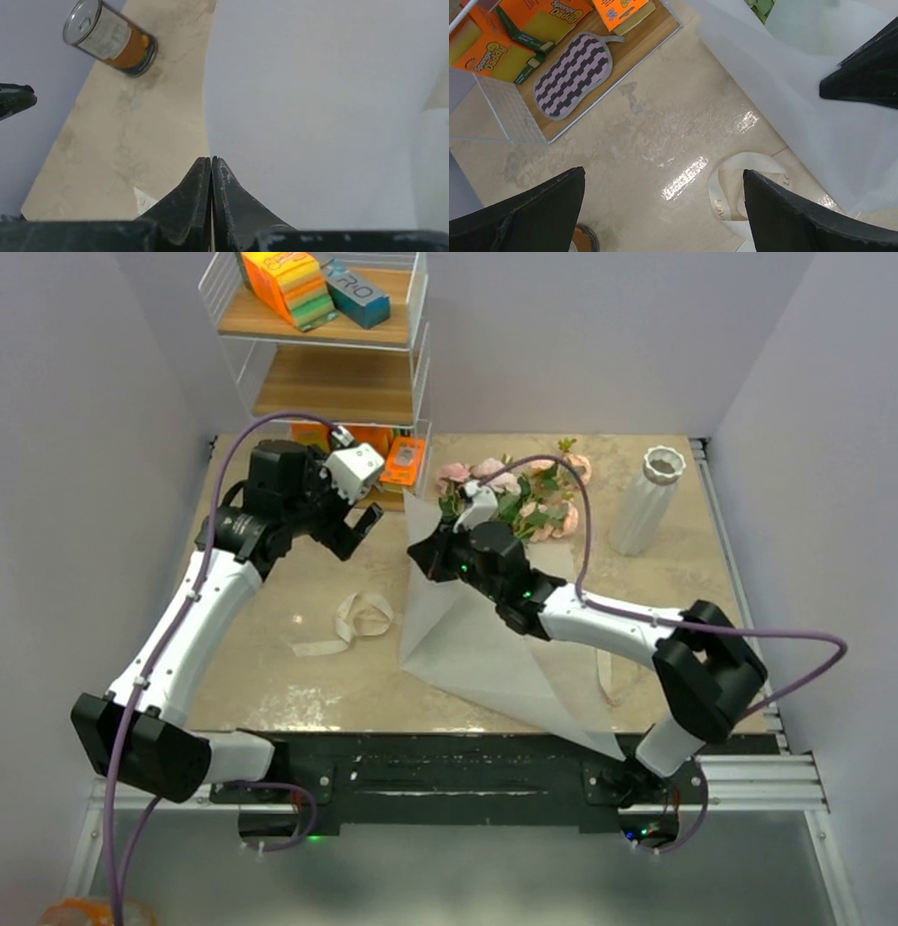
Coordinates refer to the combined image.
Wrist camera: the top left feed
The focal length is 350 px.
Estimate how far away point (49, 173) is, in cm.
58.2
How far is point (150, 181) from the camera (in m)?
0.436
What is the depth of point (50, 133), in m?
0.627
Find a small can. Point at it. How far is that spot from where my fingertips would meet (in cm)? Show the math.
Where the fingertips would meet: pixel (211, 164), depth ≈ 14.9 cm
Small can: pixel (110, 35), depth ≈ 44.8 cm
Forward = object depth − fingertip depth = 44.8 − 14.9 = 29.9 cm
Right of the fingertips ≈ -13.3 cm
Down from the fingertips ≈ -13.1 cm
Total distance = √(forward² + right² + down²) = √(29.9² + (-13.3)² + (-13.1)²) = 35.2 cm
